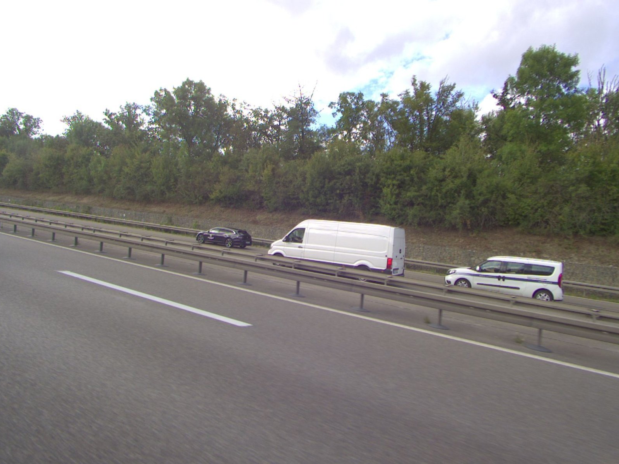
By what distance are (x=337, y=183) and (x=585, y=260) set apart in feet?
60.4

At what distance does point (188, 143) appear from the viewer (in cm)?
5393

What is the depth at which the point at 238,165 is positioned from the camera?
41666mm

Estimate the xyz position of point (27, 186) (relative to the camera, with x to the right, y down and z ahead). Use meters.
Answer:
(-45.55, -7.08, 60.69)

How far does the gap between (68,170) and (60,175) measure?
7.64 feet

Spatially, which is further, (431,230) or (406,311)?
(431,230)

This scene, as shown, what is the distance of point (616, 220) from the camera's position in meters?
23.7

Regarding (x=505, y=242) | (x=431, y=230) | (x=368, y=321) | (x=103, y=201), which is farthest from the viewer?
(x=103, y=201)

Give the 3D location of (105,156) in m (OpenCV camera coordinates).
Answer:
(-30.87, -11.02, 57.12)

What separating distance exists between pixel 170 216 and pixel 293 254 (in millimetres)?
25645

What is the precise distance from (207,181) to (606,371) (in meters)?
40.4

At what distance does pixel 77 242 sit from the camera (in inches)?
680

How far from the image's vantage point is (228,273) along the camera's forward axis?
14215mm

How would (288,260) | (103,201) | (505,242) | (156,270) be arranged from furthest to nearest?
(103,201), (505,242), (288,260), (156,270)

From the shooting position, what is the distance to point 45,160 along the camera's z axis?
58317mm

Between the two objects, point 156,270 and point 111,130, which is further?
point 111,130

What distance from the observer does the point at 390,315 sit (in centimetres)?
982

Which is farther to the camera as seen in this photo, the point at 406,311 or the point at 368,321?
the point at 406,311

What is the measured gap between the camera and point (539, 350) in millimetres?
7835

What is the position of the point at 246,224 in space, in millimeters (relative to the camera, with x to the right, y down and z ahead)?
(-5851, -689, 35009)

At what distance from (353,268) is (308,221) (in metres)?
18.5

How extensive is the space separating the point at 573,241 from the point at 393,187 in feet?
40.3

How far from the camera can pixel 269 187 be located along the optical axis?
120 feet
